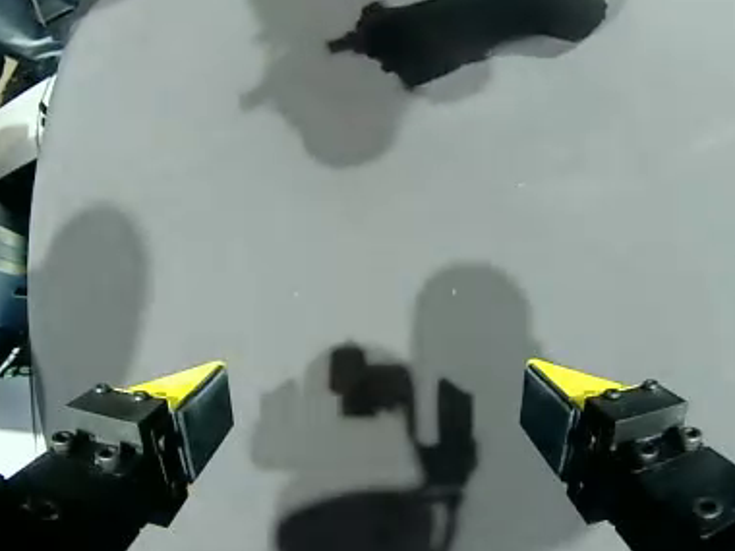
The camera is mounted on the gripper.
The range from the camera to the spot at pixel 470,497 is 8.9 inches.
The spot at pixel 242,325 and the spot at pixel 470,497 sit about 7.2 inches from each other.
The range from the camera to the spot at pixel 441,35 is 11.4 inches.
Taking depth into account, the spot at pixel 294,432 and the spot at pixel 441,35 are 12.4 inches apart.
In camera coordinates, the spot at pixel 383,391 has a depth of 9.6 inches.
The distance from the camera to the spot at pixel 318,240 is 10.4 inches.
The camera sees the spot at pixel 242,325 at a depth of 10.2 inches.
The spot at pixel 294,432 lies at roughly 9.6 inches from the camera.
